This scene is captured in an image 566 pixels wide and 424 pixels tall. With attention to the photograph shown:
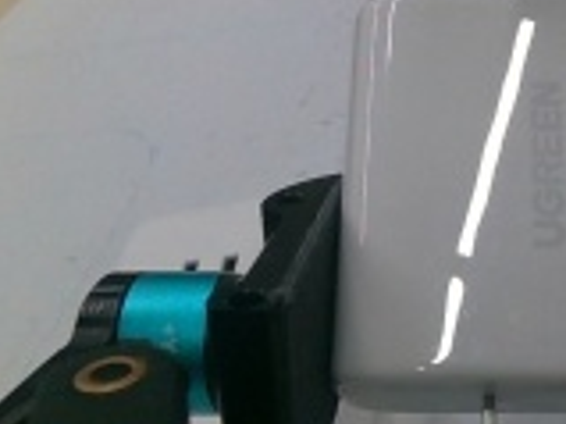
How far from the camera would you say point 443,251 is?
7.7cm

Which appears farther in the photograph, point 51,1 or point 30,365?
point 51,1

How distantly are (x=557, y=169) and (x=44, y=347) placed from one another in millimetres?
263

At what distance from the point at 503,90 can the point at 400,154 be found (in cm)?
1.3

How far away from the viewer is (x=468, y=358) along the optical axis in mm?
73

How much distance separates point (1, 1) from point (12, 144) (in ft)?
0.612

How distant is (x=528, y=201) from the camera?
7.6 centimetres

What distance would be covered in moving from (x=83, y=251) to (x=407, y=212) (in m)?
0.274

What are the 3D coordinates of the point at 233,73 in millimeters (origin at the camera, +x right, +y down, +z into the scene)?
(-21, -66, 384)

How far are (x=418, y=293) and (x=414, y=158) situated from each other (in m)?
0.015

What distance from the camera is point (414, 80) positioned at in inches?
3.40

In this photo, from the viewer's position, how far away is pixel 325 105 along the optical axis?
33.6 centimetres

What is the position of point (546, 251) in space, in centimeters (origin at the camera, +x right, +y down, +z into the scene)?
(2.6, 0.4, 7.4)

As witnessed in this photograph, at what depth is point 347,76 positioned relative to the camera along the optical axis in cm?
34.2

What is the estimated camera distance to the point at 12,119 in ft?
1.455

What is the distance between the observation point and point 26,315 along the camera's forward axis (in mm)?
326

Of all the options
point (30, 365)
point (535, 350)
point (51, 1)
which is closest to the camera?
point (535, 350)

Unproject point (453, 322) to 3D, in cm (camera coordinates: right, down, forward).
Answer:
(1.7, 1.1, 7.4)

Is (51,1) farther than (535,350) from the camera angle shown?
Yes

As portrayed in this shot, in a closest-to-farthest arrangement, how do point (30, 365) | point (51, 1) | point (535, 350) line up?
1. point (535, 350)
2. point (30, 365)
3. point (51, 1)

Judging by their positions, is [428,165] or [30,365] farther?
[30,365]

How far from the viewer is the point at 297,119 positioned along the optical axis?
1.107 feet

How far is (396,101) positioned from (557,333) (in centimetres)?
3.1
